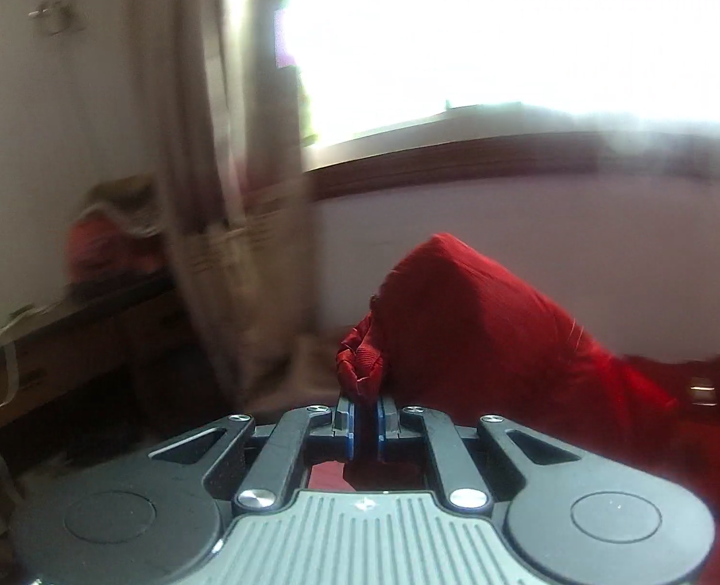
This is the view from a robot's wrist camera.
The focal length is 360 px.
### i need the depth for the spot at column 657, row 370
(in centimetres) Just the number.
35.0

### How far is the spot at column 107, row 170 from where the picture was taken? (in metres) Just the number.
1.047

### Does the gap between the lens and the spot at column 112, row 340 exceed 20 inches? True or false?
True.

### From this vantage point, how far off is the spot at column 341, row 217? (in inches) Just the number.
30.7

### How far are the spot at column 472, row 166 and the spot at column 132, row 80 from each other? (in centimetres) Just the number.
134.2

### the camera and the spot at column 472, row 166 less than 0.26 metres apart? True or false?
False.

